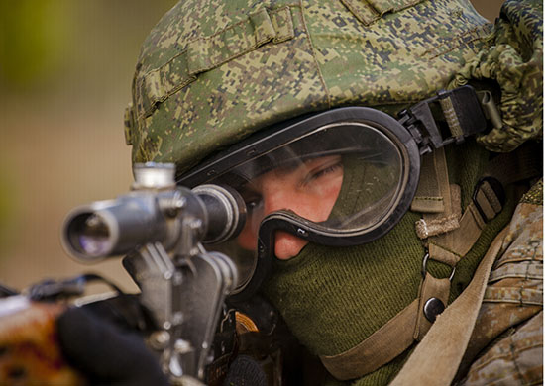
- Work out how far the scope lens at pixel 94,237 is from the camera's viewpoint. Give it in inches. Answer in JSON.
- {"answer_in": 20.0}
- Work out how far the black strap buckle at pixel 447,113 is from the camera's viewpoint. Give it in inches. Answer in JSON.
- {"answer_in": 26.7}
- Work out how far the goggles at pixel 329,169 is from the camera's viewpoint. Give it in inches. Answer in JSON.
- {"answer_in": 27.2}
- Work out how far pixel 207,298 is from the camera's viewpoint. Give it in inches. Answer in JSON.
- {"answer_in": 21.5}
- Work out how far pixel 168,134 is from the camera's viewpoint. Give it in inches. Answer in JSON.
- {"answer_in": 28.4}
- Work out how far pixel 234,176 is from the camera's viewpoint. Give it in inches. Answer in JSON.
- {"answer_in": 27.2}
